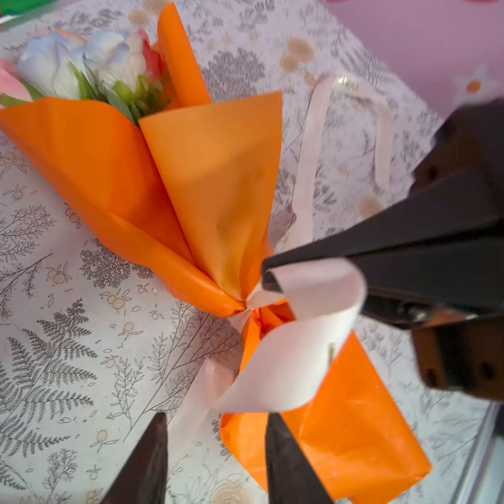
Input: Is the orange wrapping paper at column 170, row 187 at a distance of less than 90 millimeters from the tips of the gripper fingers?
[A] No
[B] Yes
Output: [A]
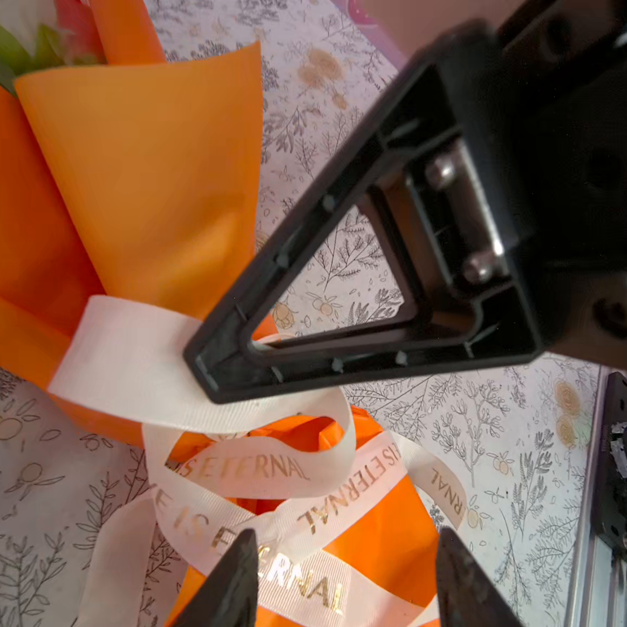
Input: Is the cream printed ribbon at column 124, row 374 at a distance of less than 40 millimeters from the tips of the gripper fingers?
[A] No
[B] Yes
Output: [A]
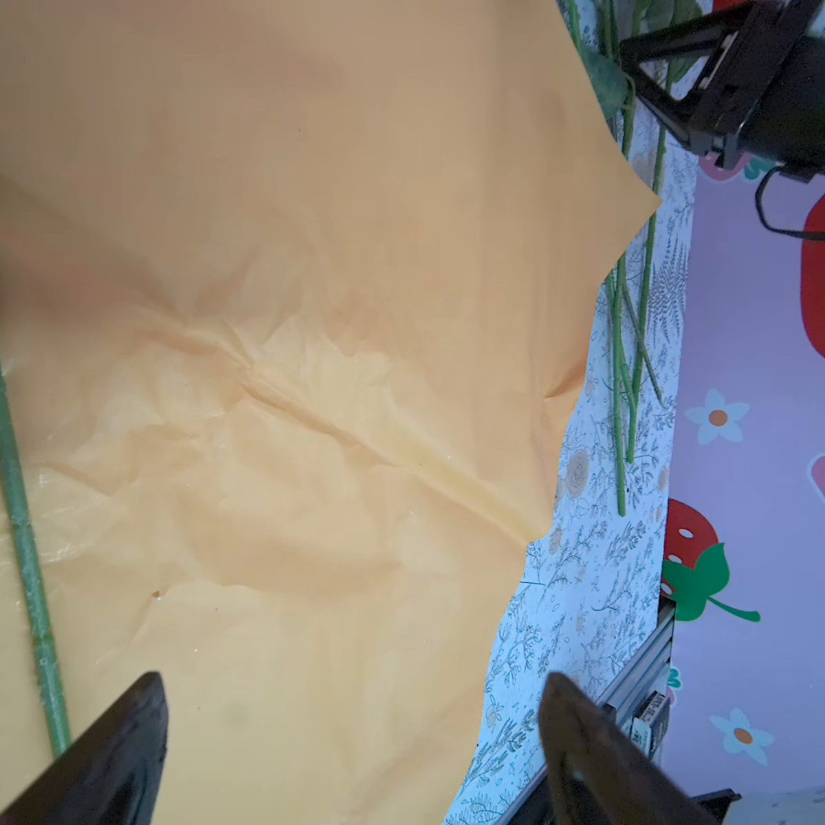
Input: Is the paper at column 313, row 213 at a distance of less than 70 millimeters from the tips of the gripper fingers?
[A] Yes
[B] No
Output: [B]
